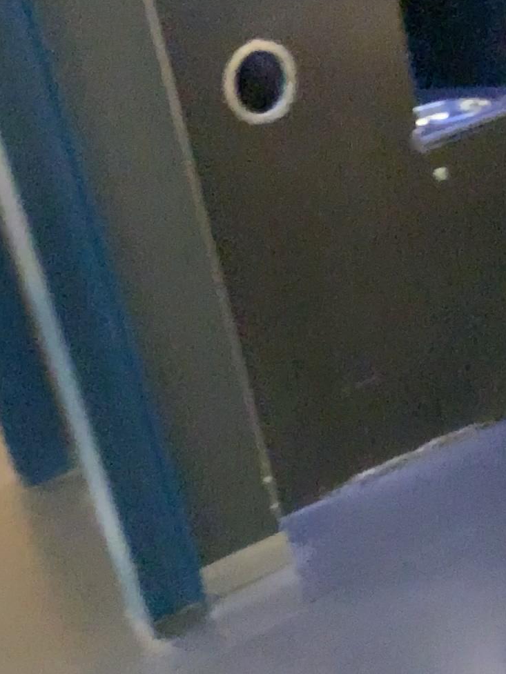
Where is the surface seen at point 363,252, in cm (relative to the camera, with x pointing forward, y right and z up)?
(292, 29, 22)

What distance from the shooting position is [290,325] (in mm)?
2861

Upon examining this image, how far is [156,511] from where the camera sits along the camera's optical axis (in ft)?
8.26

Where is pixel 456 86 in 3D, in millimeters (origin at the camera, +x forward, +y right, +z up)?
(3320, 594, 732)

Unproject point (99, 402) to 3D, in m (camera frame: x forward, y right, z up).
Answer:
(2.43, -0.34, -0.14)

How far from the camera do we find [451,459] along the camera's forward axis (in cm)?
302

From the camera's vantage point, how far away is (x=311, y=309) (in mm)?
2879

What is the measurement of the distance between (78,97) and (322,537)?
123 cm

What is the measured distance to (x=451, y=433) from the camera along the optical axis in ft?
10.3

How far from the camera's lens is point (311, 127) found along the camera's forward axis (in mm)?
2779

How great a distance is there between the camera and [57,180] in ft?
7.51

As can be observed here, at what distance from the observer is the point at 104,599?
109 inches

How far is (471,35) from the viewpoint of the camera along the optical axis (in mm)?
3342
